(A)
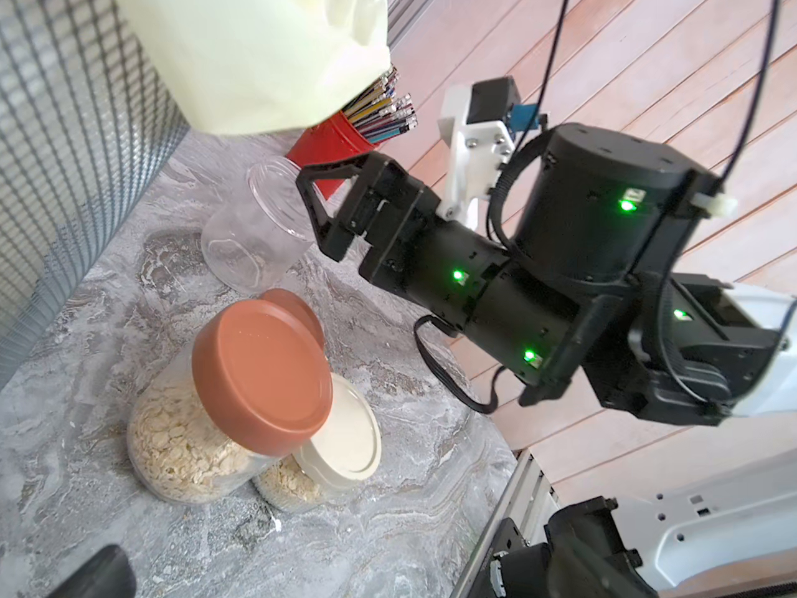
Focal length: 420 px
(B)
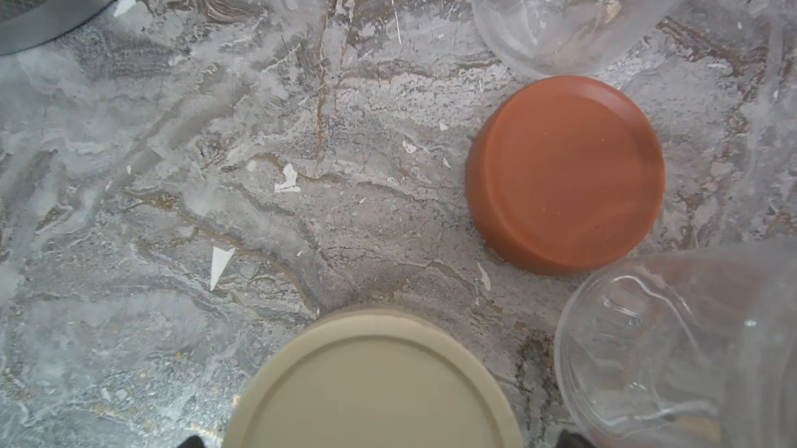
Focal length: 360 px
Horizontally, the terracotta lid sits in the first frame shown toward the left.
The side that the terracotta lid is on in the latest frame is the right.
